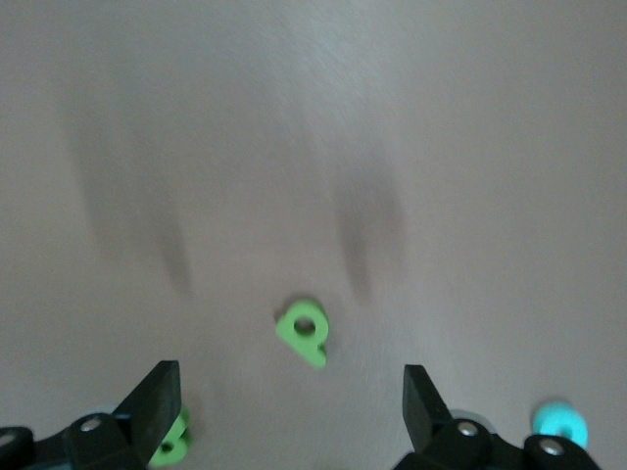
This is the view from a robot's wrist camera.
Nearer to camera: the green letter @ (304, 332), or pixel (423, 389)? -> pixel (423, 389)
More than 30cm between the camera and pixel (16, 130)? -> nope
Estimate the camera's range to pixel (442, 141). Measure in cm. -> 18.7cm
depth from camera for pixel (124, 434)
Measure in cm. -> 11.0cm
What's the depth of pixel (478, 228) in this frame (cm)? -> 19.4cm
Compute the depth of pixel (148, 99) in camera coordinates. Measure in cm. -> 18.9cm
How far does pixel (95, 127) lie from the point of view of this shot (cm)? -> 19.2cm
